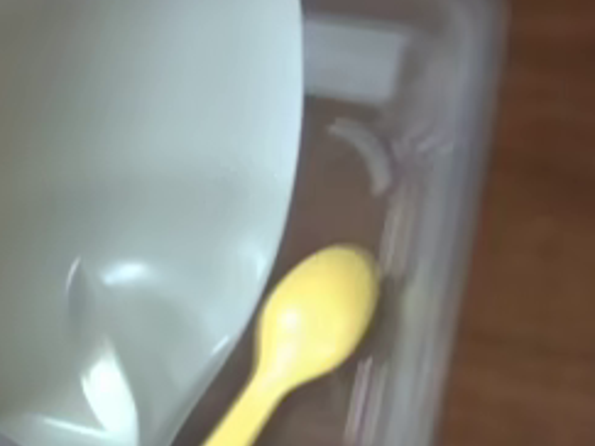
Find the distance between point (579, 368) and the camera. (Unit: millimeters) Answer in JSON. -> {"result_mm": 294}
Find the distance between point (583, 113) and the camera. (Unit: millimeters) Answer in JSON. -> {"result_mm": 312}
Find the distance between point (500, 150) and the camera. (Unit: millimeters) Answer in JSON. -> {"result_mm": 310}
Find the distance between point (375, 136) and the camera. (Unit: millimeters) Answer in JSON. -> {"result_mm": 312}
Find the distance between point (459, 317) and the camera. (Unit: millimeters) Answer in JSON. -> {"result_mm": 299}
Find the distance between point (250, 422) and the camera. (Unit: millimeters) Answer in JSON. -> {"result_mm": 286}
